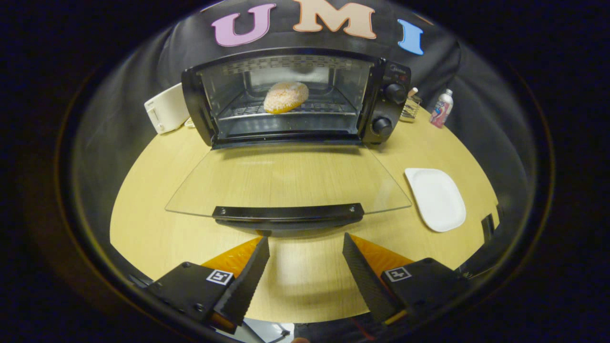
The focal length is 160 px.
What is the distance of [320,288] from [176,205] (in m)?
0.265

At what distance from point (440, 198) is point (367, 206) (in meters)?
0.162

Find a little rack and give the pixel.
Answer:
[410,107]

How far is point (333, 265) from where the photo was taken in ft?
0.526

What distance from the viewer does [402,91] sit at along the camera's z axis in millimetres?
168

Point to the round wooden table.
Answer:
(157, 210)

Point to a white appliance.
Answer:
[167,109]

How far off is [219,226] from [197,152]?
205mm

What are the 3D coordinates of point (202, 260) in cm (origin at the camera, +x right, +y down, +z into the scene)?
(-14.7, 13.1, 14.7)

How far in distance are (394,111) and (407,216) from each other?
20.0 centimetres

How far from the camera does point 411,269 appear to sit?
0.061 meters

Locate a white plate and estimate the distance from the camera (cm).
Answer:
(436, 197), 21.5 cm

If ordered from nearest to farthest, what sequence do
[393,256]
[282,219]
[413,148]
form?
[393,256] → [282,219] → [413,148]

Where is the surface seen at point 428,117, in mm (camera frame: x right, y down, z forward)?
(509, -294, 469)

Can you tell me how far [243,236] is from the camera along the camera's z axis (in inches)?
7.03

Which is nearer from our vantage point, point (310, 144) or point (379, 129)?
point (379, 129)

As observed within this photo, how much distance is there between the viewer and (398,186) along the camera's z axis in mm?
239

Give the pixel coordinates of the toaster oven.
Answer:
[295, 97]

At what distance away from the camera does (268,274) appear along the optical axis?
0.148 m

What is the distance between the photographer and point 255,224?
0.155 m

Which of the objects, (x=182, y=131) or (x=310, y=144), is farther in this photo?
(x=182, y=131)

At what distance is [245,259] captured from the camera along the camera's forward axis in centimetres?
9.3

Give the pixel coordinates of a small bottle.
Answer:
(442, 108)
